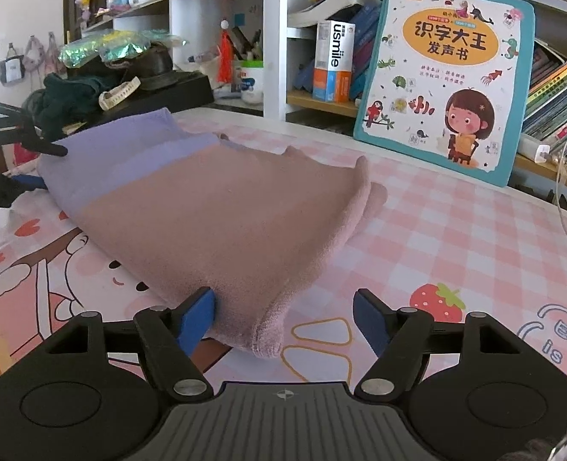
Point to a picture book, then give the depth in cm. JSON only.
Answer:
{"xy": [443, 80], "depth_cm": 36.6}

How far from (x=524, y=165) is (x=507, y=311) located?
28.2 cm

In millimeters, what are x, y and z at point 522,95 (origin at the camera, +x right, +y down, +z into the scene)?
(317, -174, 304)

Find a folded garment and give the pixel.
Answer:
[225,216]

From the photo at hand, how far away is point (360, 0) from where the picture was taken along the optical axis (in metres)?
0.423

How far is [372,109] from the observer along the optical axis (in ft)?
1.430

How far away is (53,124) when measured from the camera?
489mm

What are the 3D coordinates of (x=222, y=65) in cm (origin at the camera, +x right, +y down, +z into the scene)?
(-13.2, -35.3, 61.0)

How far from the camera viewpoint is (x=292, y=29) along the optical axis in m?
0.486

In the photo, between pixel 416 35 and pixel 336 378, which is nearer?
pixel 336 378

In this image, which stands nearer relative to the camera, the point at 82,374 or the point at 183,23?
the point at 82,374

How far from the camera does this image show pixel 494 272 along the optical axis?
209 millimetres

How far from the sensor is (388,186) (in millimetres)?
329

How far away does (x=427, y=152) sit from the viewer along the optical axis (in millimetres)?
398

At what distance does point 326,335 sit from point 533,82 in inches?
18.30

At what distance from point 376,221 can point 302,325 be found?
133 mm

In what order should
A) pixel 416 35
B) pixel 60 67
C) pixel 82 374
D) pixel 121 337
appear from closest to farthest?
pixel 82 374
pixel 121 337
pixel 416 35
pixel 60 67

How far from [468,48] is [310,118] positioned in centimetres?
32.6

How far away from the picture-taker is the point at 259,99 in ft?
2.068

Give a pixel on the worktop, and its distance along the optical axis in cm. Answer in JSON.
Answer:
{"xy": [443, 233], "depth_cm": 25.4}
